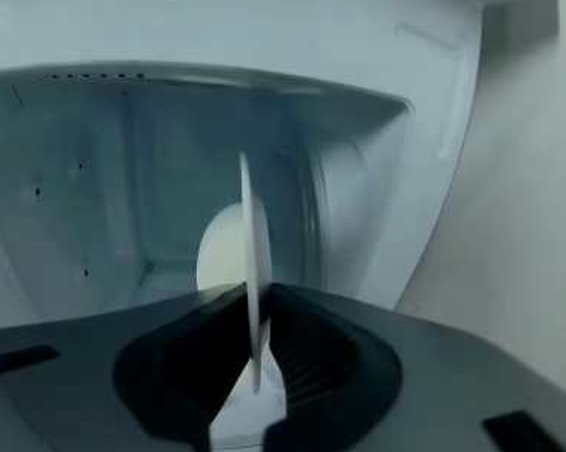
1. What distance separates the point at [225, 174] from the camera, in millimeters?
295 mm
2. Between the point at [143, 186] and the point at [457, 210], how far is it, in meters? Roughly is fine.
0.34 m
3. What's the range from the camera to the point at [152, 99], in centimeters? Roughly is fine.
22 cm
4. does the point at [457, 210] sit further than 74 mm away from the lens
yes
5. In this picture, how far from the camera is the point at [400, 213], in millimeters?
89 mm
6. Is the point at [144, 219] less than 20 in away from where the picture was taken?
yes
